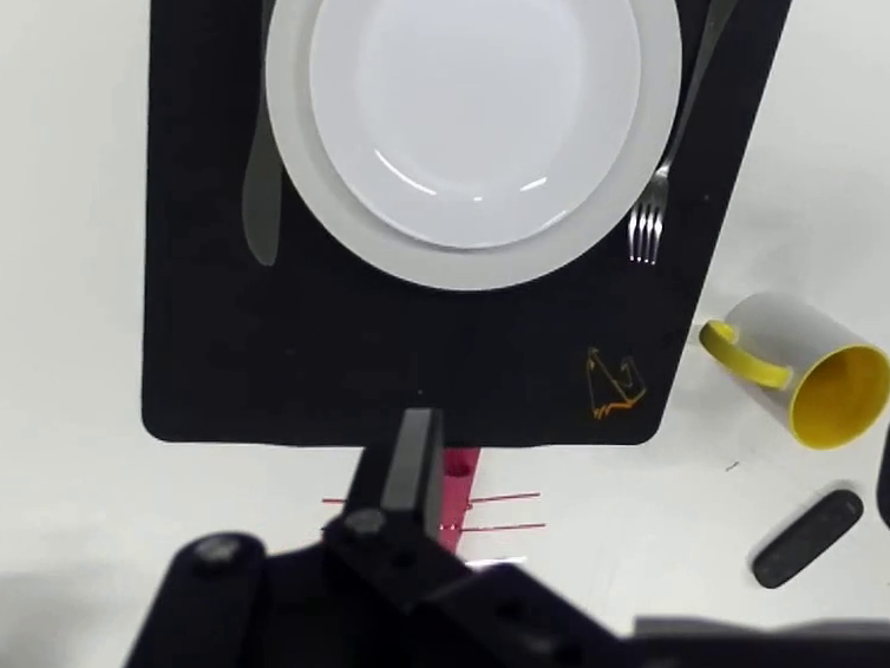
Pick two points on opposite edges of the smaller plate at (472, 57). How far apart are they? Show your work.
Physical span ≈ 18.9 cm
Edges: (311, 84), (639, 82)
Span in pixels = √((639 - 311)² + (84 - 82)²) = 328 px
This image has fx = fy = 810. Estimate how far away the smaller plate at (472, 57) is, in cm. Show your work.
Distance = focal length · physical span / span in pixels = 810 · 18.9 / 328 = 46.7 cm
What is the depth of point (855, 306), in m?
0.643
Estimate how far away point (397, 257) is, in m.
0.481
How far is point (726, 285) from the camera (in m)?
0.595
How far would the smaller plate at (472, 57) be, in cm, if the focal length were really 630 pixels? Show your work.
Distance = focal length · physical span / span in pixels = 630 · 18.9 / 328 = 36.3 cm
